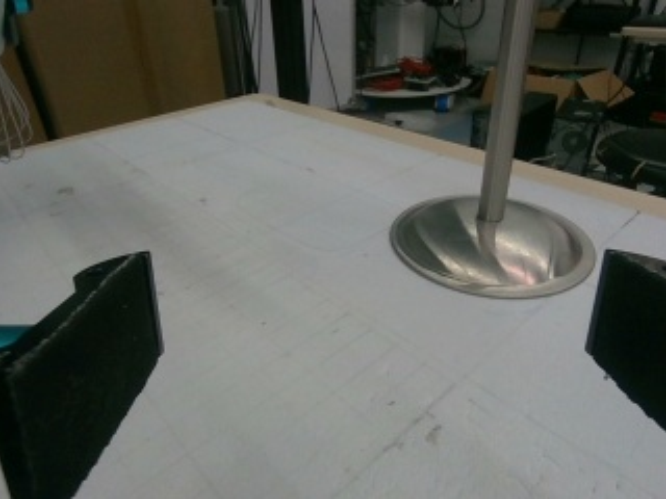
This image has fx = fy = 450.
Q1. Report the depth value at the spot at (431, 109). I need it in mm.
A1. 3055 millimeters

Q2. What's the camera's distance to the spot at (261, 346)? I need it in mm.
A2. 261 millimeters

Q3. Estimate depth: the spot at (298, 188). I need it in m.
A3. 0.447 meters

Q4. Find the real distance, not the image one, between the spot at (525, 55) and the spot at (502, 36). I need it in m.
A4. 0.018 meters

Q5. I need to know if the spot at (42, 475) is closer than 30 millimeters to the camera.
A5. no

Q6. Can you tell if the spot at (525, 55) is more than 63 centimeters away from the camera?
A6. no

